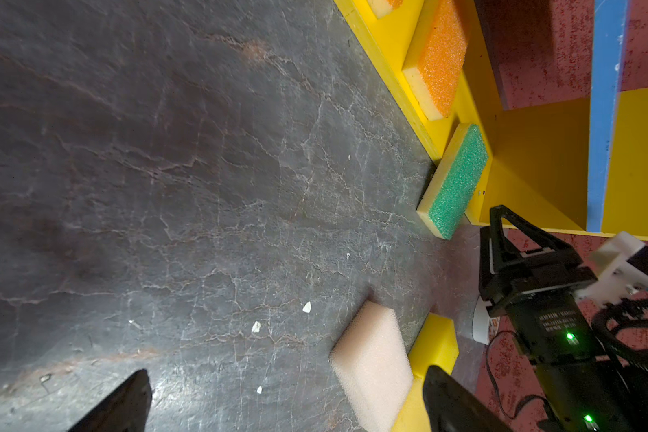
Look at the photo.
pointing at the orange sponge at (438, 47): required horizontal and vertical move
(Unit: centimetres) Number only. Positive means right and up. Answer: [+14.2, +11.2]
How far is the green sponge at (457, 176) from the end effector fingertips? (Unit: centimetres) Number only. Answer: 32.5
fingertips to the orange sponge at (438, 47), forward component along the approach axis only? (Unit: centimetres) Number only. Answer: 23.1
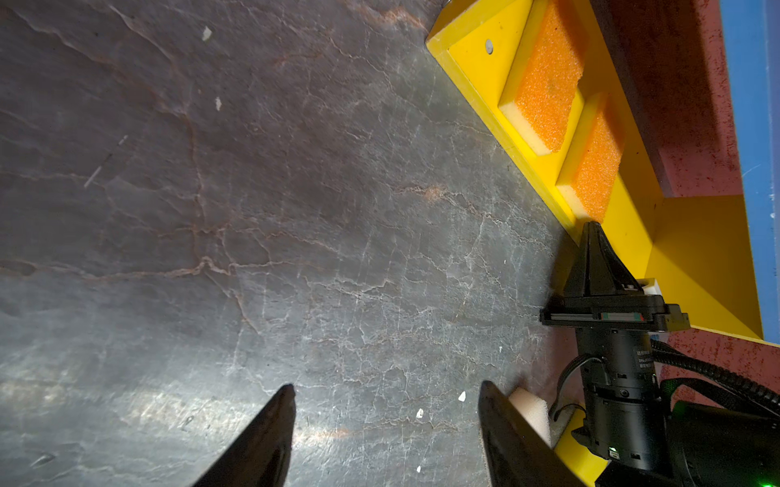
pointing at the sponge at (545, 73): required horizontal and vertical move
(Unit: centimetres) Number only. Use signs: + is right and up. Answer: [+13.2, +10.2]
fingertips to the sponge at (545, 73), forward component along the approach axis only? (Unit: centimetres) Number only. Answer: 19.4
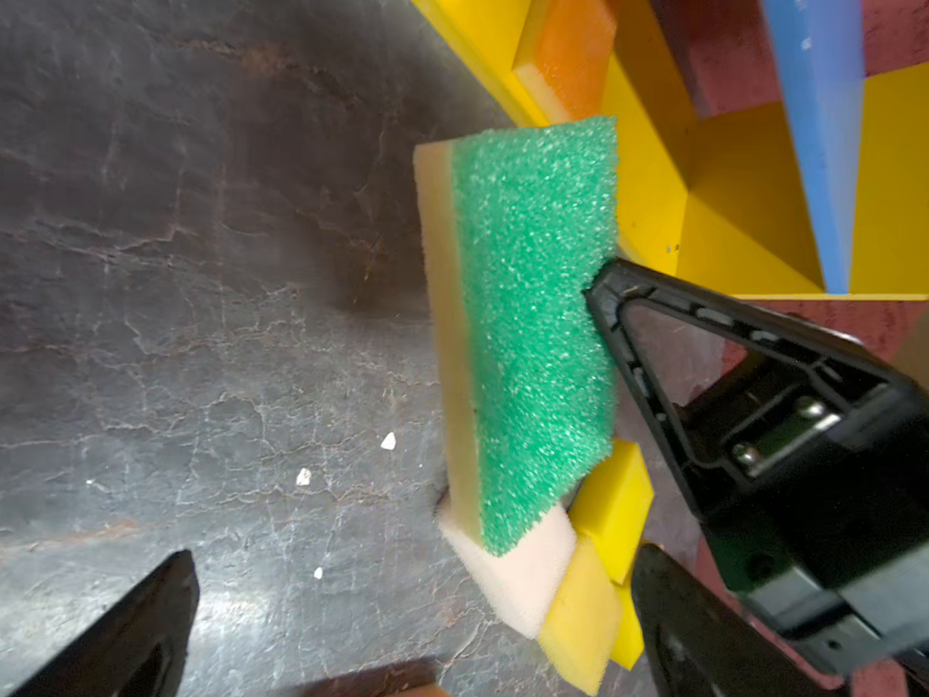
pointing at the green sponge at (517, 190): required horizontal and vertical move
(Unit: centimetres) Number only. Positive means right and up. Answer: [+2.8, +6.5]
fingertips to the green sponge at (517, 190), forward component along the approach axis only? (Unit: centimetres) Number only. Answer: 5.6
